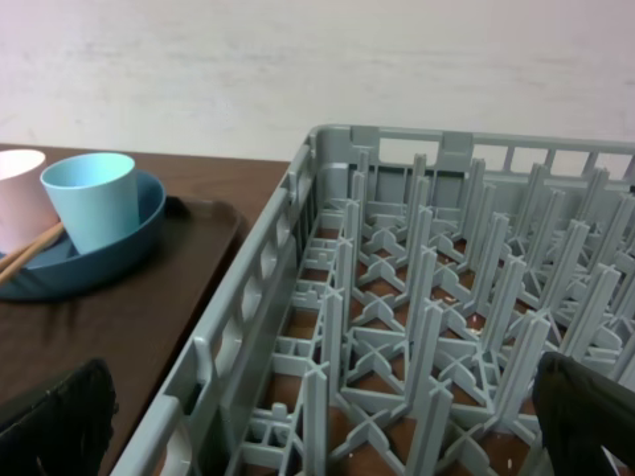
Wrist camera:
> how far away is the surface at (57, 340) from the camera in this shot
approx. 32.0 centimetres
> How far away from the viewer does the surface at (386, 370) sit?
approx. 28.4 centimetres
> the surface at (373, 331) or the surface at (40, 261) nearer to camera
the surface at (373, 331)
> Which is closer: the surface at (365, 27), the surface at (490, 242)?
the surface at (490, 242)
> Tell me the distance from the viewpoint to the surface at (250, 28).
approx. 54.2 centimetres
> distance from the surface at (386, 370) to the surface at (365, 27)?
approx. 42.1 centimetres
